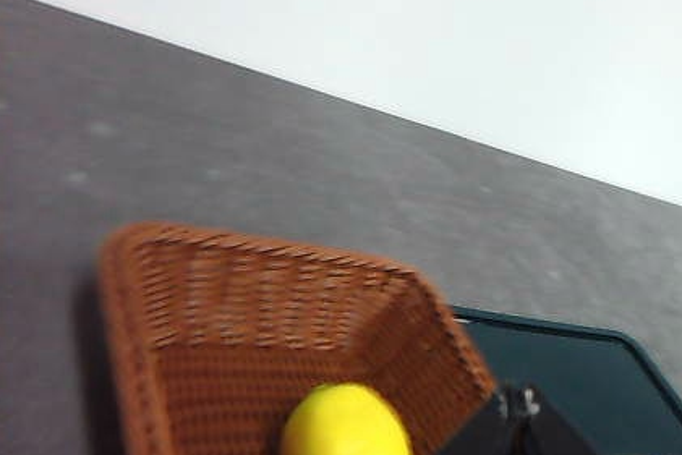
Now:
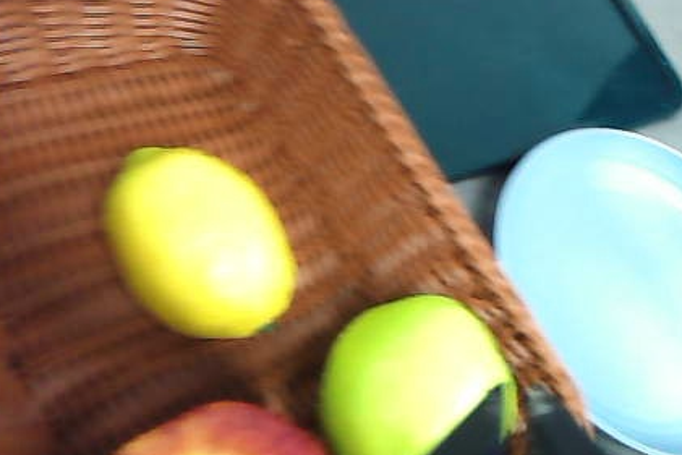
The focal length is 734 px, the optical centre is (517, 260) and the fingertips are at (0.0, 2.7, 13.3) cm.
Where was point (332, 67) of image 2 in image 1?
[456, 362]
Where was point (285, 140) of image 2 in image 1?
[406, 417]
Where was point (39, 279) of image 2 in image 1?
out of view
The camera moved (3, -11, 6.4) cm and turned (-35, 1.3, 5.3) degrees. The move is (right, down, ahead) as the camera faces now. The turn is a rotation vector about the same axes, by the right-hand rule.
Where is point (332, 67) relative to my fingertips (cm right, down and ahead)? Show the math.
In image 1: (456, 362)
Lens distortion: small
Corrected for the turn = (456, 362) rotated by (35, -1.3, -5.3) degrees = (419, -108)
Shift in y = -108 - 67 = -175 px
Pixels from centre = -108 - 260 = -368 px
Depth = (focal length * move down - pixels from centre * move ahead) / shift = (734 * (-11) - (-368) * 6.4) / (-175) = (-8074 - (-2355.2)) / (-175) = -5718.8 / (-175) = 32.7 cm
Right of the camera = (x - centre x) * depth / focal length = (332 - 517) * 32.7 / 734 = -8.2 cm
Down from the camera = (y - centre y) * depth / focal length = (67 - 260) * 32.7 / 734 = -8.6 cm
From the fingertips = (right, down, depth) - fingertips = (-8.2, -8.6, 32.7) - (0.0, 2.7, 13.3) = (-8.2, -11.3, 19.4) cm
Is that point where the fingertips would close? no
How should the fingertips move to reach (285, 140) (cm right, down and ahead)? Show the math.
In image 1: (406, 417)
Lens distortion: small
Corrected for the turn = (406, 417) rotated by (35, -1.3, -5.3) degrees = (375, -38)
Shift in y = -38 - 140 = -178 px
Pixels from centre = -38 - 260 = -298 px
Depth = (focal length * move down - pixels from centre * move ahead) / shift = (734 * (-11) - (-298) * 6.4) / (-178) = (-8074 - (-1907.2)) / (-178) = -6166.8 / (-178) = 34.6 cm
Right of the camera = (x - centre x) * depth / focal length = (285 - 517) * 34.6 / 734 = -10.9 cm
Down from the camera = (y - centre y) * depth / focal length = (140 - 260) * 34.6 / 734 = -5.7 cm
From the fingertips = (right, down, depth) - fingertips = (-10.9, -5.7, 34.6) - (0.0, 2.7, 13.3) = (-10.9, -8.4, 21.3) cm
Is that point where the fingertips would close? no
